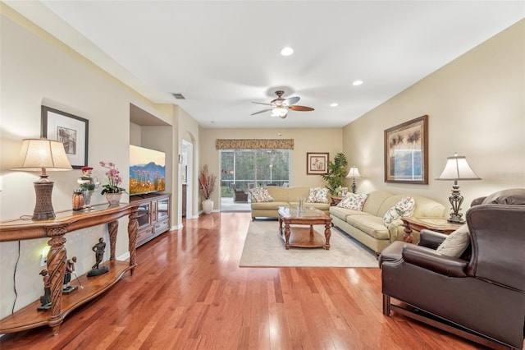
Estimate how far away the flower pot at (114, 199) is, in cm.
270.5
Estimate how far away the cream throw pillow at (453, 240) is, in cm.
174.0
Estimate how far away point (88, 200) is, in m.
2.338
